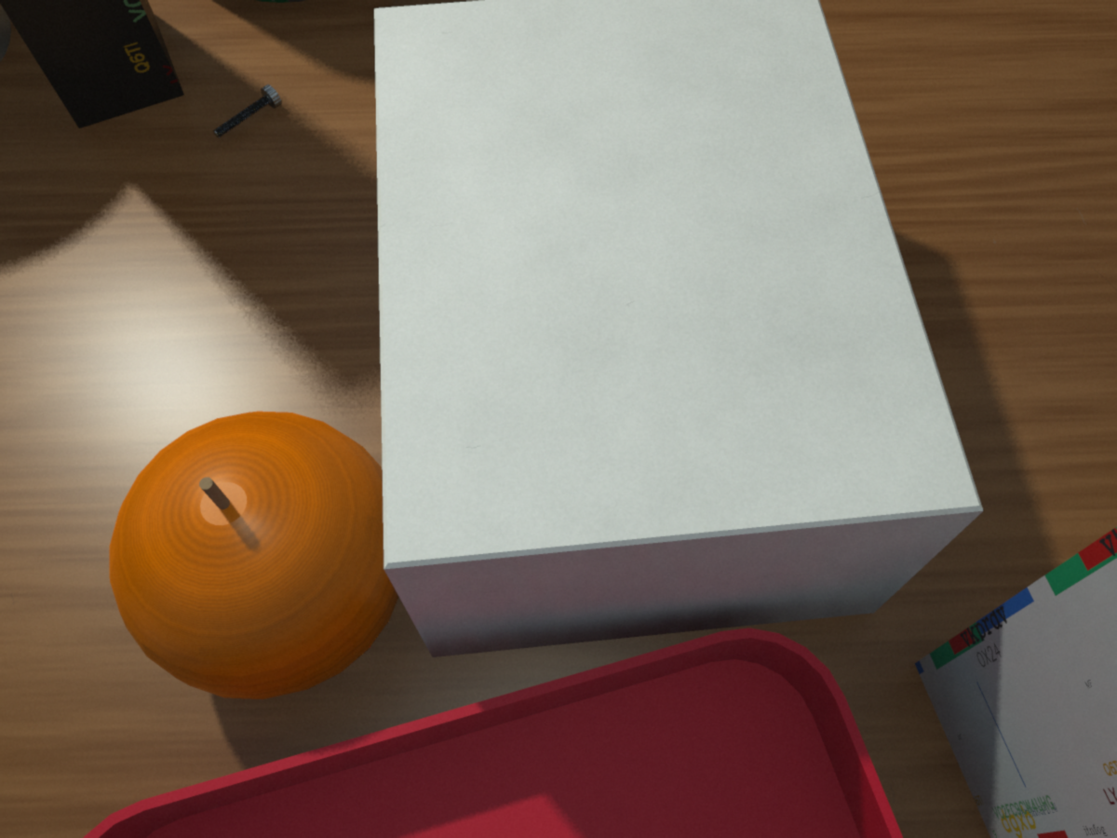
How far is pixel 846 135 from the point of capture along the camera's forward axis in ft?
0.691

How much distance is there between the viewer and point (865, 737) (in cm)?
22.0

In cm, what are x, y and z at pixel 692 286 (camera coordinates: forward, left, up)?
(19.3, -2.7, 2.7)

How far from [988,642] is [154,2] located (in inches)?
12.90

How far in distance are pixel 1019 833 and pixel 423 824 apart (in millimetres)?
126

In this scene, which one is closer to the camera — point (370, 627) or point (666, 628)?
point (370, 627)

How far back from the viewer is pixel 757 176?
20.6 centimetres

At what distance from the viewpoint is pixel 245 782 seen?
0.196 metres

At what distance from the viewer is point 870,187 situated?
20.4 centimetres

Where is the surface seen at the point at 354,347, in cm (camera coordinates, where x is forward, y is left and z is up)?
(26.8, 5.8, 2.0)

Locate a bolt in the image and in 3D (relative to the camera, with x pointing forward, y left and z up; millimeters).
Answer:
(247,113), at (302, 99, 97)

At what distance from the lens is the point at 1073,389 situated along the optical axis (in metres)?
0.261

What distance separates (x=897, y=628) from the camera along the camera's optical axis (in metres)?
0.231

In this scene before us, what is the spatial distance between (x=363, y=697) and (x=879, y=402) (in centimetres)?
13.5

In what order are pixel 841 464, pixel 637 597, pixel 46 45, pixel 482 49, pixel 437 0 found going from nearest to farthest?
pixel 841 464 → pixel 637 597 → pixel 482 49 → pixel 46 45 → pixel 437 0

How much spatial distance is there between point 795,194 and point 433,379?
0.087 m

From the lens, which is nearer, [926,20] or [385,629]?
[385,629]

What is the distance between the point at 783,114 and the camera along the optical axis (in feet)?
0.700
